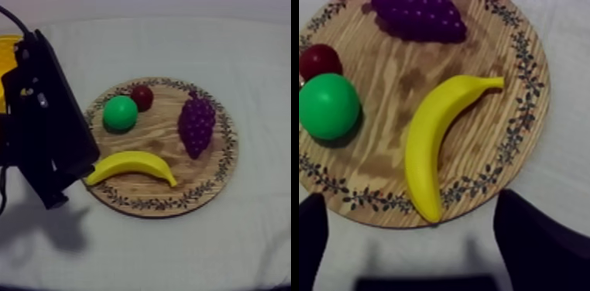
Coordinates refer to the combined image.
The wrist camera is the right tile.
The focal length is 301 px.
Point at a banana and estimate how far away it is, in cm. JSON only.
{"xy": [435, 143], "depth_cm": 29.3}
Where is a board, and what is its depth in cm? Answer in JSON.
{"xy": [387, 93], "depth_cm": 35.0}
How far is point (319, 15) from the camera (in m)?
0.405
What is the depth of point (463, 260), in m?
0.282
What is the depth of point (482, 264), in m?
0.276
